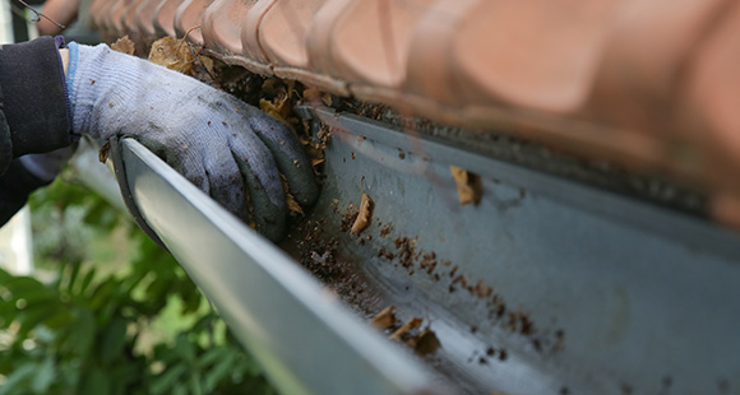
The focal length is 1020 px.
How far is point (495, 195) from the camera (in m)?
0.506
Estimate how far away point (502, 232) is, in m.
0.509
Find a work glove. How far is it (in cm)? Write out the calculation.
Location: (192, 131)
Endpoints: (69, 63), (314, 200)
Span in pixels = √((314 - 69)² + (200 - 63)²) = 281 px
Real span ≈ 18.8 cm
Depth = focal length · real span / span in pixels = 1020 · 18.8 / 281 = 68.2 cm
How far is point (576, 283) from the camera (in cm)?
47.8
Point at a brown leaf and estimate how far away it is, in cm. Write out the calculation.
Location: (172, 55)
Endpoints: (152, 45), (192, 64)
Span in pixels = √((192 - 152)² + (64 - 45)²) = 44 px
Real span ≈ 3.3 cm
Depth = focal length · real span / span in pixels = 1020 · 3.3 / 44 = 76.5 cm
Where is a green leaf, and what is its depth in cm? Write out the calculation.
Location: (112, 340)
Endpoints: (105, 362), (120, 317)
Span in pixels = √((120 - 105)² + (362 - 317)²) = 47 px
Real span ≈ 5.5 cm
Depth = focal length · real span / span in pixels = 1020 · 5.5 / 47 = 119.4 cm
